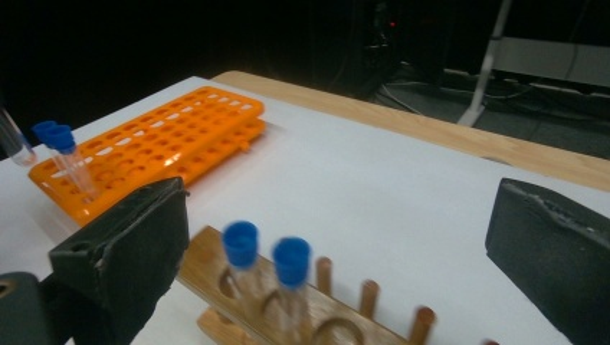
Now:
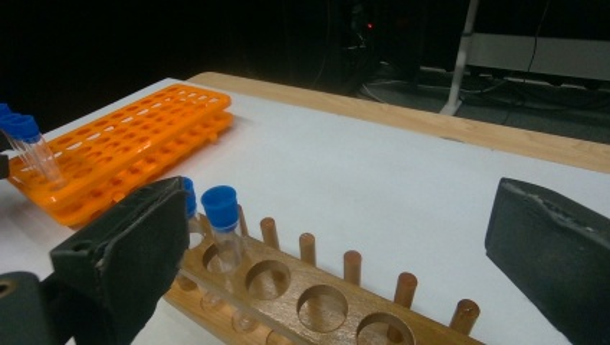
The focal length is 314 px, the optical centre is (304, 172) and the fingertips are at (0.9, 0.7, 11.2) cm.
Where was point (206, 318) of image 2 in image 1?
out of view
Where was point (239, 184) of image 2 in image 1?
[269, 199]
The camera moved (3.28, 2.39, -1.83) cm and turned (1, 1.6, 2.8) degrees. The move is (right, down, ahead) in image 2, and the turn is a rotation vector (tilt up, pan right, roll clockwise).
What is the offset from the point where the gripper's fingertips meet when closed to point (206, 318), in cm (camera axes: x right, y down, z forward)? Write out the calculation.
Same point in image 1: out of view, so can't triangulate
Depth ~ 21.6 cm
Right of the camera ~ -6.8 cm
Down from the camera ~ 10.2 cm
From the fingertips = (right, down, depth) - fingertips = (-6.8, 10.2, 21.6) - (0.9, 0.7, 11.2) = (-7.7, 9.5, 10.4) cm
Between the fingers? no
